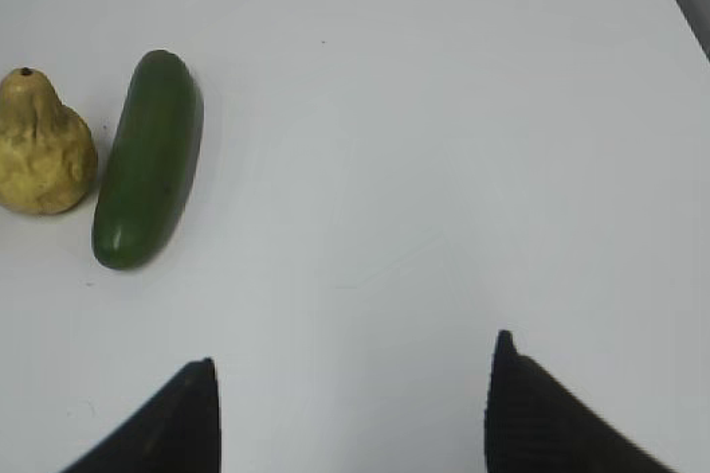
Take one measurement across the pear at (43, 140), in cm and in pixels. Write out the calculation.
Real size ≈ 7.0 cm
Endpoints: (7, 207), (64, 103)
Size in pixels = sqrt((64 - 7)^2 + (207 - 103)^2) = 119 px
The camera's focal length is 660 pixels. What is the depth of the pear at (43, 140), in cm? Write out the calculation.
Distance from the camera = focal length * real size / size in pixels = 660 * 7.0 / 119 = 38.8 cm
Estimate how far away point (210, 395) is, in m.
0.111
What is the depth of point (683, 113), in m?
0.455
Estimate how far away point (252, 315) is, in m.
0.378
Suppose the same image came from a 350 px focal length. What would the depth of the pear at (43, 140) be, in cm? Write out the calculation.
Distance from the camera = focal length * real size / size in pixels = 350 * 7.0 / 119 = 20.6 cm
